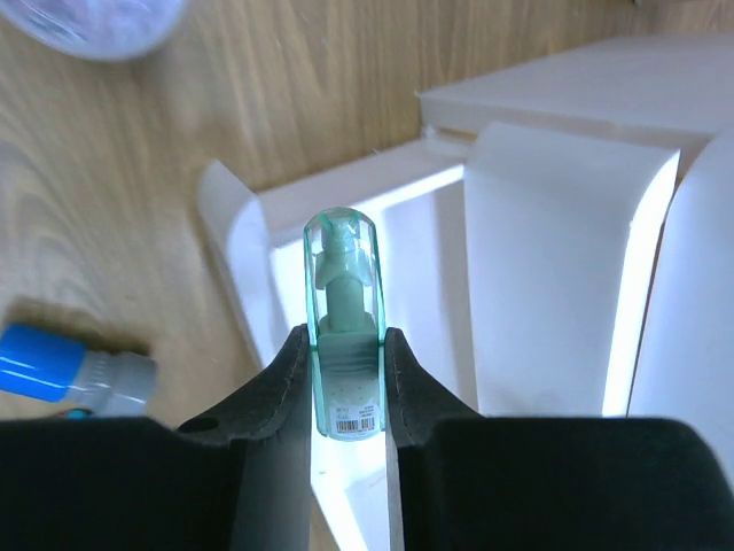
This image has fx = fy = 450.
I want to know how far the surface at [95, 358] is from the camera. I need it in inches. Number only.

8.0

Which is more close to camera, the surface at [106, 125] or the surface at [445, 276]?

surface at [106, 125]

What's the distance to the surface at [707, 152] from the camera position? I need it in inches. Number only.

4.7

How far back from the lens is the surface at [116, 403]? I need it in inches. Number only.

8.0

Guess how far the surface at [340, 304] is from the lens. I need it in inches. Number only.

5.3

